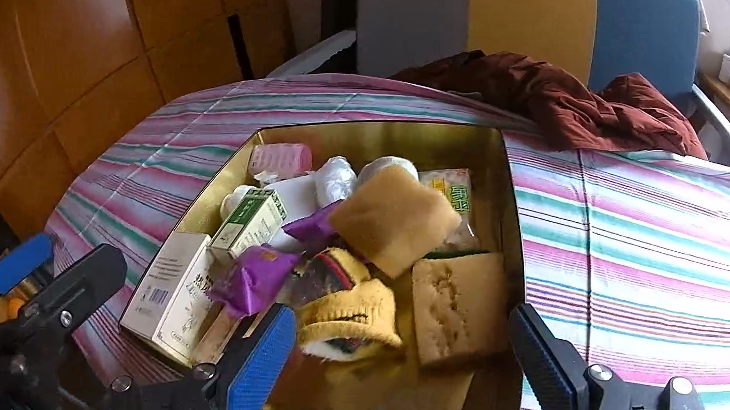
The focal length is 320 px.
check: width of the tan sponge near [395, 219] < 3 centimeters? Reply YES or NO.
NO.

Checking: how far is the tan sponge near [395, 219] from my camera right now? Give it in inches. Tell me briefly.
The tan sponge near [395, 219] sits 7.6 inches from the camera.

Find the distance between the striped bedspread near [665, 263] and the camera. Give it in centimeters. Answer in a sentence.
The distance from the camera to the striped bedspread near [665, 263] is 22.8 centimeters.

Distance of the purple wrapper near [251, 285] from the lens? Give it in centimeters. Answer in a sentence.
Seen from the camera, the purple wrapper near [251, 285] lies at a depth of 17.5 centimeters.

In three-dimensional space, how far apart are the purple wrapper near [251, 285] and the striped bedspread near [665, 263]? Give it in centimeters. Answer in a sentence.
The Euclidean distance from the purple wrapper near [251, 285] to the striped bedspread near [665, 263] measures 34.8 centimeters.

